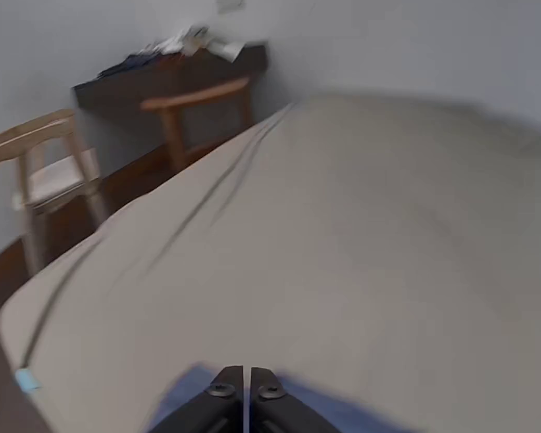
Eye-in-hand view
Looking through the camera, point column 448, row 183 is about 67.2 cm away.
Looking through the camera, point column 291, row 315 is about 38.0 cm away.
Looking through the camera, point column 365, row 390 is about 28.5 cm away.
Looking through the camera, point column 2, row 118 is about 106.8 cm away.
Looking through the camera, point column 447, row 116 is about 113.0 cm away.
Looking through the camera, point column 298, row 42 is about 129.8 cm away.
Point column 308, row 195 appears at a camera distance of 63.7 cm.
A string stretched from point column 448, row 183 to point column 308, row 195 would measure 37.8 cm.
